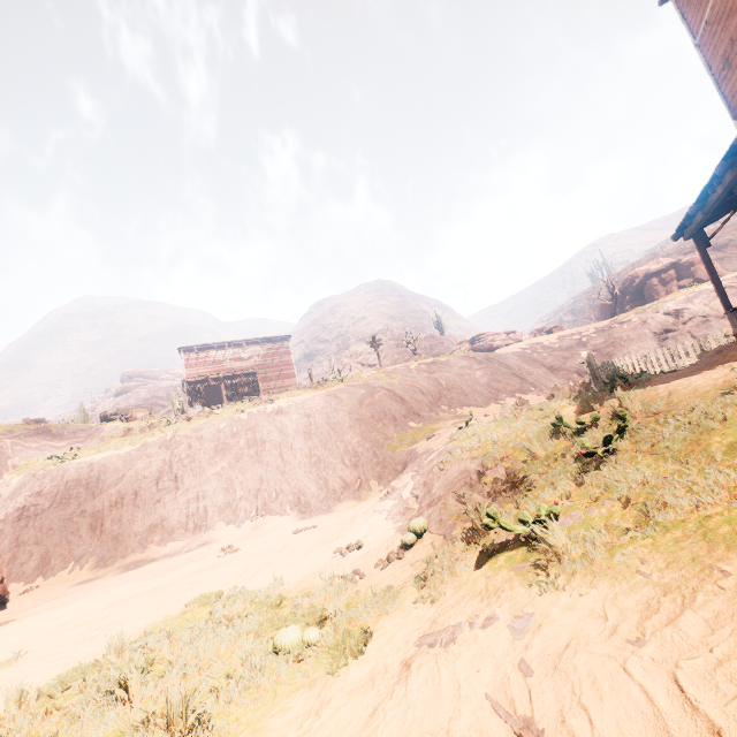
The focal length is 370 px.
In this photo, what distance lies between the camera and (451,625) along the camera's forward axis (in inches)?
127

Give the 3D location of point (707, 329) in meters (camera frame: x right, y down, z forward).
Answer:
(20.87, -2.37, 22.67)

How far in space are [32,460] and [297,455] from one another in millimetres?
15337

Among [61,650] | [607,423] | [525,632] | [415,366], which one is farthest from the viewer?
[415,366]

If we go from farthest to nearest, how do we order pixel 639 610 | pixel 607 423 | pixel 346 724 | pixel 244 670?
1. pixel 607 423
2. pixel 244 670
3. pixel 346 724
4. pixel 639 610

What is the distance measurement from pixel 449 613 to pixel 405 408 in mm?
16637

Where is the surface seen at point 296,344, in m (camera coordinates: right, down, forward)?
(-14.93, -4.90, 76.44)

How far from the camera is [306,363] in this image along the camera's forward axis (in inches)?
2692

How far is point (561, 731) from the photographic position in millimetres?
1874

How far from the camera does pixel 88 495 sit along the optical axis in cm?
1559

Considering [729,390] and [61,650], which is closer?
[729,390]

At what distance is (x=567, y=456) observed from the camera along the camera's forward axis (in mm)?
5551

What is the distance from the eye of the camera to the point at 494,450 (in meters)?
7.09

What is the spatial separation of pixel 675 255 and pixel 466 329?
33.7 metres

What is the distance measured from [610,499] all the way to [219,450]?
16790 millimetres

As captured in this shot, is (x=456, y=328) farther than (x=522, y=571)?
Yes

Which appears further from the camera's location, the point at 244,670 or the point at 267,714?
the point at 244,670

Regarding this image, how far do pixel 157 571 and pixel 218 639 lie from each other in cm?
748

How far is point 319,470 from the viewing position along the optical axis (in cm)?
1656

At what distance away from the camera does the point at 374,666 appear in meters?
3.43

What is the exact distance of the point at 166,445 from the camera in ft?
57.8

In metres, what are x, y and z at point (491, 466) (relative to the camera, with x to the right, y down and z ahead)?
(2.22, 1.78, 6.67)

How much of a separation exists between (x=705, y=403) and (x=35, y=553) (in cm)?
2035
